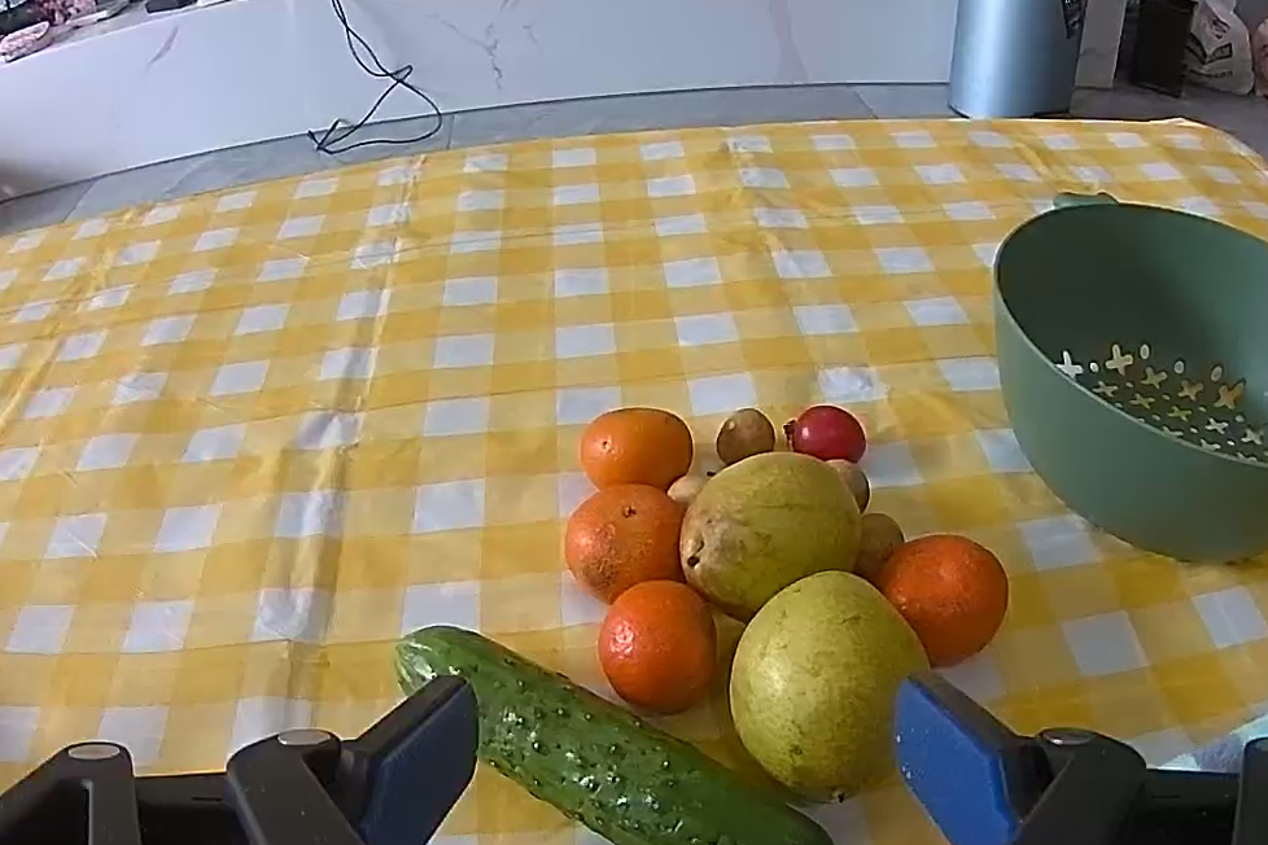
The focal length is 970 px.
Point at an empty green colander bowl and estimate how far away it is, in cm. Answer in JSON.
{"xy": [1201, 389], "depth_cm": 45.6}
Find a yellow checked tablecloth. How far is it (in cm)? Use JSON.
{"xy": [228, 376], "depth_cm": 48.2}
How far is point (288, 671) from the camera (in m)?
0.342
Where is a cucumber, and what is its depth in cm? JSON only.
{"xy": [630, 771], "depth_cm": 27.4}
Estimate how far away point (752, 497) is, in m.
0.322
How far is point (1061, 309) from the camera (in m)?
0.455
